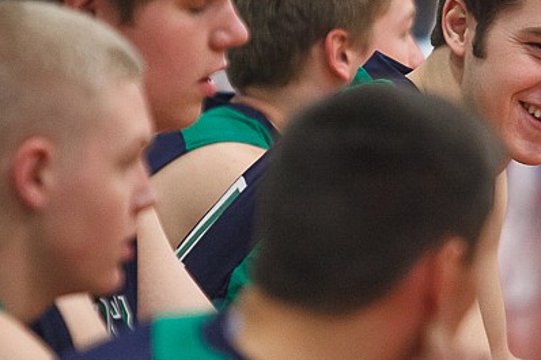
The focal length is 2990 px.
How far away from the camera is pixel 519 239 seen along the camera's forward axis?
13047mm

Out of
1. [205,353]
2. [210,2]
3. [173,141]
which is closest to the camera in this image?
[205,353]

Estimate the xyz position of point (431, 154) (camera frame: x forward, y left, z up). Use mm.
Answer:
(3171, -171, 27)

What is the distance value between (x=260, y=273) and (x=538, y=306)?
33.0 feet

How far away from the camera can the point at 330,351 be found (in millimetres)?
3150

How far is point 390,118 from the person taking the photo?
10.5 feet

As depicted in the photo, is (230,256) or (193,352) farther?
(230,256)

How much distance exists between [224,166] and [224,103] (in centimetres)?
54

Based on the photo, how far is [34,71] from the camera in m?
3.66

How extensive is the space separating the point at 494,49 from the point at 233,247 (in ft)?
2.00

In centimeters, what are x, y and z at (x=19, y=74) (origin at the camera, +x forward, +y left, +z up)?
(366, 31, 13)

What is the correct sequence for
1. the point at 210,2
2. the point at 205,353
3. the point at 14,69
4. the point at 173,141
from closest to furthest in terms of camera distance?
the point at 205,353 < the point at 14,69 < the point at 210,2 < the point at 173,141

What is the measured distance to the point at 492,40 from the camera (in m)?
5.56

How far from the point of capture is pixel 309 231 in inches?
123

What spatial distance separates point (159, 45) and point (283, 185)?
65.6 inches

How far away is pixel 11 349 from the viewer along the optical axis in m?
3.48

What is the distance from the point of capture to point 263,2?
6490 millimetres

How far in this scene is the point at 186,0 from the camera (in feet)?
16.1

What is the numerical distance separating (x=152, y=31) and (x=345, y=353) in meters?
1.75

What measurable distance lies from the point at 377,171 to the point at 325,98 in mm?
234

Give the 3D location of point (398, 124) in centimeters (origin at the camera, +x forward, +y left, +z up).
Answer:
(318, -14, 6)

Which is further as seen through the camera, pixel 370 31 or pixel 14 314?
pixel 370 31
